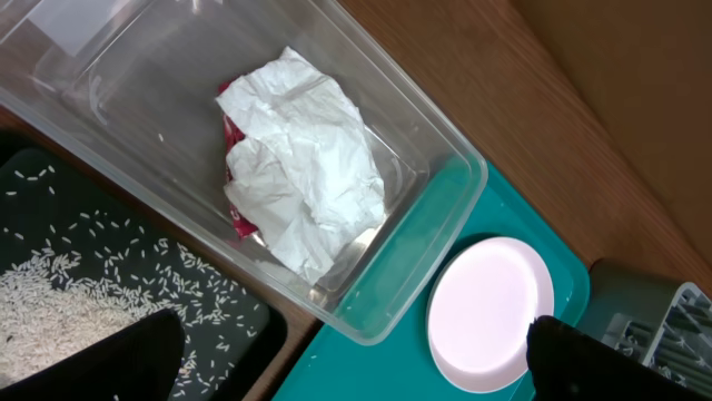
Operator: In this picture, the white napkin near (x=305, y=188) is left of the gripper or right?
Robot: left
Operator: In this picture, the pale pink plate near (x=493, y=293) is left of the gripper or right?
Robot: right
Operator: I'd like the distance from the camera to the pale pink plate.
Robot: 44.5cm
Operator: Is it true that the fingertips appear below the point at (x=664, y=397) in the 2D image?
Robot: no
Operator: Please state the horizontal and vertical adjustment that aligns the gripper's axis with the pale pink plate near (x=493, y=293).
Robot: 16.7cm right; 22.5cm down
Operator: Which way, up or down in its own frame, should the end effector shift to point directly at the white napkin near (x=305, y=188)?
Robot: down
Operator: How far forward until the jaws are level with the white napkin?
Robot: 20.7cm
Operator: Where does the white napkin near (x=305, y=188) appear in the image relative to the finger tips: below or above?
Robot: above
